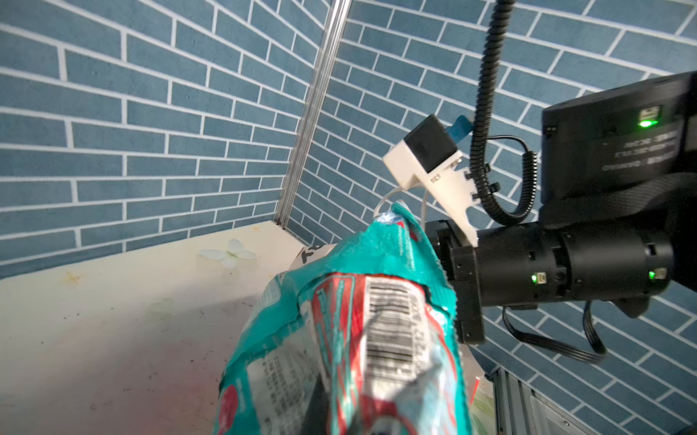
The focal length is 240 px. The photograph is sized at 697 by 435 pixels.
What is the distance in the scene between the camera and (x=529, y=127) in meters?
0.479

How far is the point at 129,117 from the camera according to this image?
0.384 m

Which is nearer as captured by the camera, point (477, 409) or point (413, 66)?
point (477, 409)

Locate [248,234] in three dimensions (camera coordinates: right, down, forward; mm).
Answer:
(-240, -8, 649)

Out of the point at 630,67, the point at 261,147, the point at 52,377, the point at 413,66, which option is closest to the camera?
the point at 52,377

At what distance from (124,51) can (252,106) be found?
23.6 centimetres

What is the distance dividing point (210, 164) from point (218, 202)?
0.320 ft

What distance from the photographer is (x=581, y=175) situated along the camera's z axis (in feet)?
0.451

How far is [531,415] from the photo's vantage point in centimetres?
51.2

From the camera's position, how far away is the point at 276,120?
0.631m

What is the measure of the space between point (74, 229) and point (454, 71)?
2.471ft

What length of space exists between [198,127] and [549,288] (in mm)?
570

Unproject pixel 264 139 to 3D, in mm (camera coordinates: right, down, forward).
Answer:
(-192, -238, 629)

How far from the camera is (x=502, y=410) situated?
19.42 inches

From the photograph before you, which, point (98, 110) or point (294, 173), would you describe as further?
point (294, 173)

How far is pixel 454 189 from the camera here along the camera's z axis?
172mm

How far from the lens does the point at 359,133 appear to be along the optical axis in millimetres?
657

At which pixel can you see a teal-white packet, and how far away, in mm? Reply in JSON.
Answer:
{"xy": [339, 331], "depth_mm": 70}
